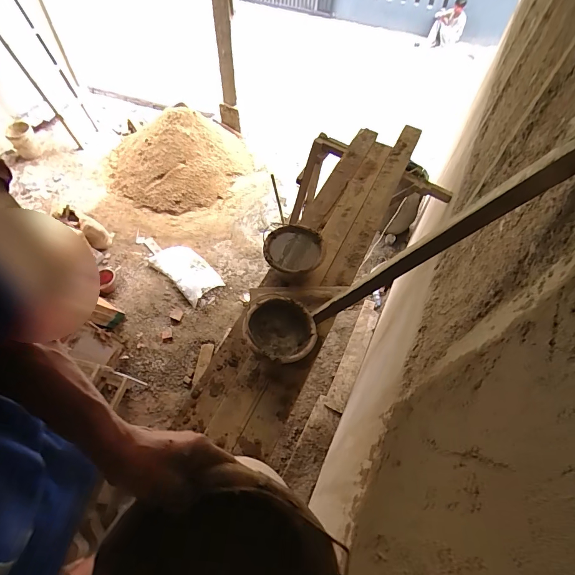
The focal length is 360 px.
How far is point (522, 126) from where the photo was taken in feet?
3.555

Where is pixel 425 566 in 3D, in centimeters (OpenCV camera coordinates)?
(20.0, 40.7, 52.4)

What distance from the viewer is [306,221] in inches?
73.70

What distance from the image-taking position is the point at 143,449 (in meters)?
0.332

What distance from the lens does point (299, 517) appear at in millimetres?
359

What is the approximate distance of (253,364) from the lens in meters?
1.368

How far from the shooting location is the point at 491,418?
0.532 meters

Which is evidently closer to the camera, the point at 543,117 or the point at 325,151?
the point at 543,117

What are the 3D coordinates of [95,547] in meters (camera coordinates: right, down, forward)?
(-0.306, 0.413, 0.572)

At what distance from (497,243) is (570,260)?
0.459 m

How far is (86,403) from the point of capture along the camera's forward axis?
34.1 cm

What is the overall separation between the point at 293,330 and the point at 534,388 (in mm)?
909

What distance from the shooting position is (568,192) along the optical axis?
2.083 ft

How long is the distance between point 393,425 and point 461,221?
65.0 centimetres

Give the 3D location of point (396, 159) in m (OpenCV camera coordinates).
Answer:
(0.622, -0.725, 2.045)

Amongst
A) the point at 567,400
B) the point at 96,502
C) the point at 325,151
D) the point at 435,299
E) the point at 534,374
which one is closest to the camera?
the point at 567,400

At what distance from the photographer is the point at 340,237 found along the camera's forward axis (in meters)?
1.749

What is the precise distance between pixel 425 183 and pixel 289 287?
1104 mm

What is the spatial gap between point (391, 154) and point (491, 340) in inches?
65.79

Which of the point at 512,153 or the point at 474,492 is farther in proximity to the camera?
the point at 512,153

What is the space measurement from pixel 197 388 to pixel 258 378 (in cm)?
23.0

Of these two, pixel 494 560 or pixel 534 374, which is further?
pixel 534 374

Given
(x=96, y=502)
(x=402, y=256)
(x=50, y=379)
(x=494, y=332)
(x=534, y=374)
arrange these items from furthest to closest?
(x=402, y=256) > (x=494, y=332) > (x=96, y=502) > (x=534, y=374) > (x=50, y=379)
